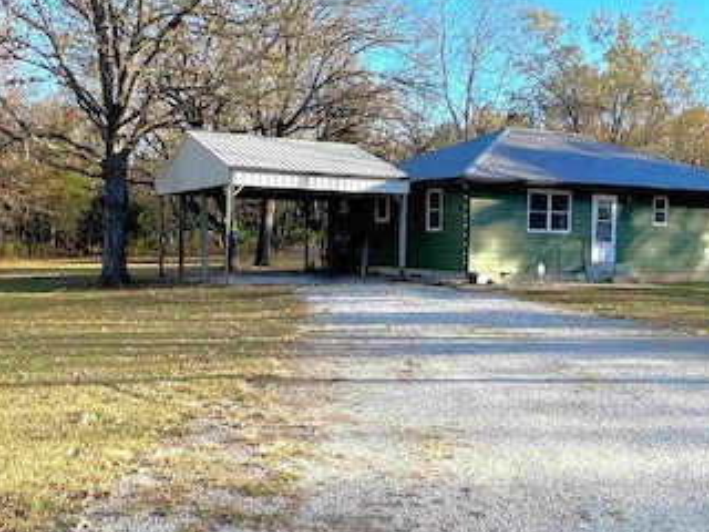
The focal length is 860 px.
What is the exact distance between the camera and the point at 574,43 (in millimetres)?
39991

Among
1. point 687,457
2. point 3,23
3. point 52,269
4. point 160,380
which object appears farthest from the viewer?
point 52,269

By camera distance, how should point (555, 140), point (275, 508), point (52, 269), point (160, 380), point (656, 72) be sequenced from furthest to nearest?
point (656, 72), point (52, 269), point (555, 140), point (160, 380), point (275, 508)

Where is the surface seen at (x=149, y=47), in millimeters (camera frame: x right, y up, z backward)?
(-4664, 4970, -19958)

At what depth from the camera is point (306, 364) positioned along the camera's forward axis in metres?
8.45

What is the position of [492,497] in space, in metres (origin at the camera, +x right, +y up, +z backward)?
(0.69, -1.16, -4.20)

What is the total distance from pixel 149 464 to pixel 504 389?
3402mm

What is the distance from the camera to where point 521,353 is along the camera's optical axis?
9119 millimetres

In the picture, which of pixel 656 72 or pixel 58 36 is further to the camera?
pixel 656 72

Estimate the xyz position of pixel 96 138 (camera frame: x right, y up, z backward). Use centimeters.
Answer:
(-831, 409, -2813)

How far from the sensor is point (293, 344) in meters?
9.86

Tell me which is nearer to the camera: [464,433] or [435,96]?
[464,433]

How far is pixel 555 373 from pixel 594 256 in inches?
532

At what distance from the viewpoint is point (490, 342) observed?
9.97 m

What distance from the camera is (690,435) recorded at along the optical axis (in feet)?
18.0

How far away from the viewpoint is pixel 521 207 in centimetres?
1987

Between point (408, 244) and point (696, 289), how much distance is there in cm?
688

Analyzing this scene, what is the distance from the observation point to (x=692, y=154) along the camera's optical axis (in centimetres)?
3908

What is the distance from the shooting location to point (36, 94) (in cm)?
2180

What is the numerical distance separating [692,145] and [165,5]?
1081 inches

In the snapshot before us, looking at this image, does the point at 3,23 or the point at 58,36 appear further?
the point at 58,36

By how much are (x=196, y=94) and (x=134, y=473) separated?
17.4 metres

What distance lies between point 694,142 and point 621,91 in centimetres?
413
